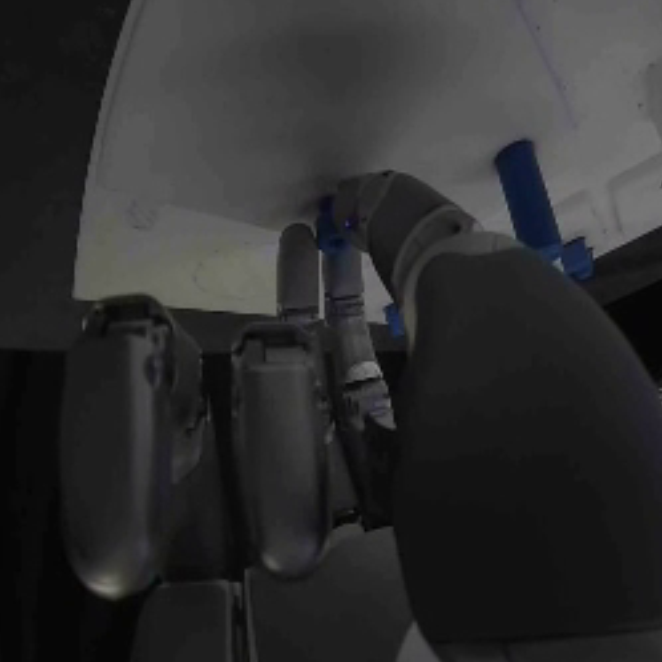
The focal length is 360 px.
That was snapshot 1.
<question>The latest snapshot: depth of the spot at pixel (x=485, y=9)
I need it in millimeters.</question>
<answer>65</answer>
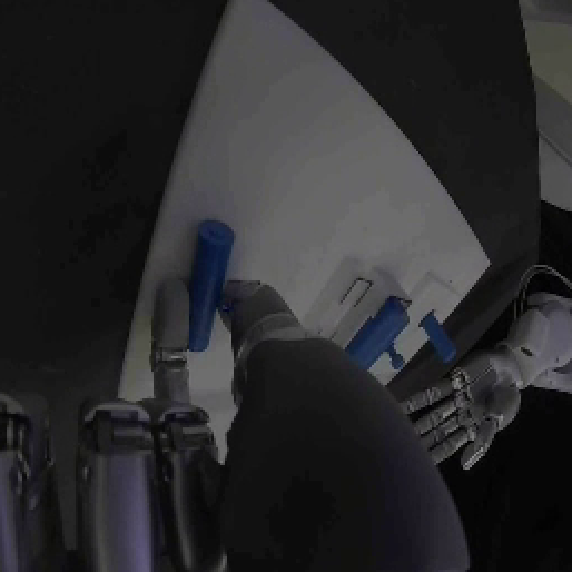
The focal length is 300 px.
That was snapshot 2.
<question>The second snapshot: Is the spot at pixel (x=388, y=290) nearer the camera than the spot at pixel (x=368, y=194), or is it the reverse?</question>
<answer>spot at pixel (x=368, y=194)</answer>
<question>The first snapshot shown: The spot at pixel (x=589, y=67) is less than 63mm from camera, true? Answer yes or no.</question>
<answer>no</answer>
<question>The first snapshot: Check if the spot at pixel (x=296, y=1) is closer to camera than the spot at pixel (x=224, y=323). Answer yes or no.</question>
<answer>yes</answer>
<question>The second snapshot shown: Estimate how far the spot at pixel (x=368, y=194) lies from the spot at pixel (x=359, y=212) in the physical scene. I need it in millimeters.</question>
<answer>9</answer>
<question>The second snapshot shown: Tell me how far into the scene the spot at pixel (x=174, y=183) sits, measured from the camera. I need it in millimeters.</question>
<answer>103</answer>
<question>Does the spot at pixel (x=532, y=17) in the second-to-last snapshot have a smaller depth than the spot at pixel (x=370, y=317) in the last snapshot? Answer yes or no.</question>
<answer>yes</answer>
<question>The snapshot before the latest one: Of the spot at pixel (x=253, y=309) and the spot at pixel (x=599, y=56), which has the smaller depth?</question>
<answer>spot at pixel (x=599, y=56)</answer>
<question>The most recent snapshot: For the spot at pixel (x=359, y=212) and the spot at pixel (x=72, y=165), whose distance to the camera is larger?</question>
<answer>spot at pixel (x=359, y=212)</answer>
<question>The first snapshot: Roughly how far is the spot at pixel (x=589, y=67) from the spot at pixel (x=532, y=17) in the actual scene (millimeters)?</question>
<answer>36</answer>
